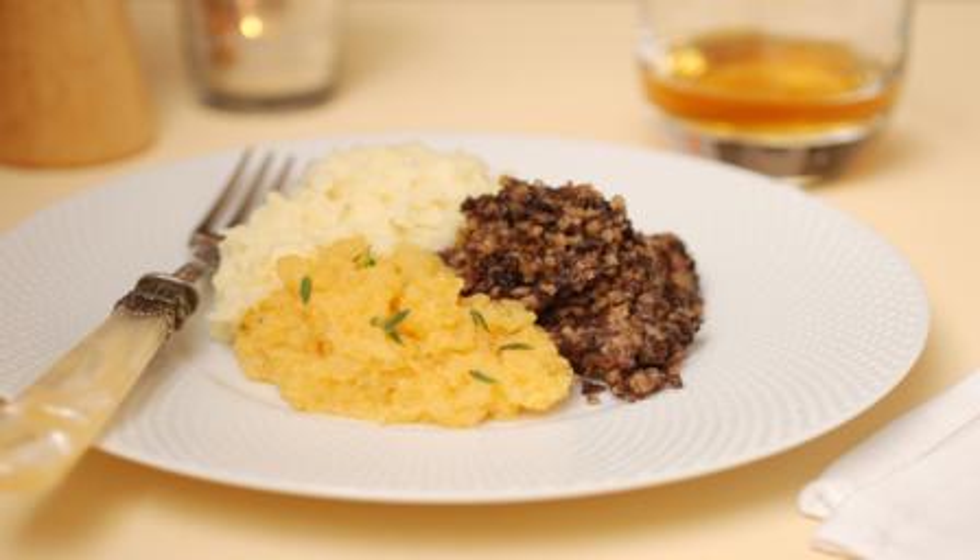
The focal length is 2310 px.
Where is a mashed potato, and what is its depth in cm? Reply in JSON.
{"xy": [397, 340], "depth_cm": 59.8}
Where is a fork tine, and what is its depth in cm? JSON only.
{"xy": [226, 193], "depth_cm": 73.2}
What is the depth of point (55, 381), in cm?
55.8
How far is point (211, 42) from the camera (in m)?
0.87
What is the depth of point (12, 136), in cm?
81.4
